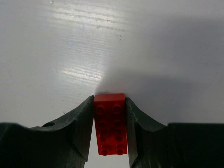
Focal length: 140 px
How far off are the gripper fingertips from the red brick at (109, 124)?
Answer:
2.5 cm.
